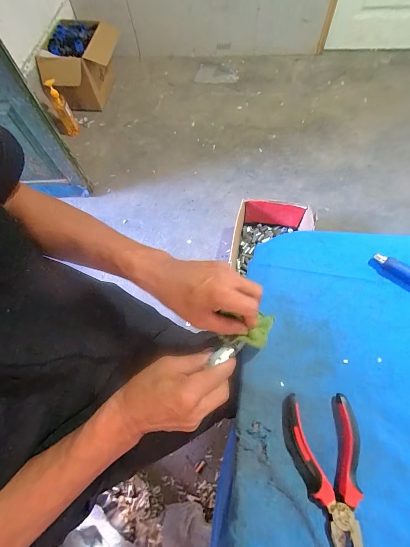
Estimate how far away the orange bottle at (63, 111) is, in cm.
144.0
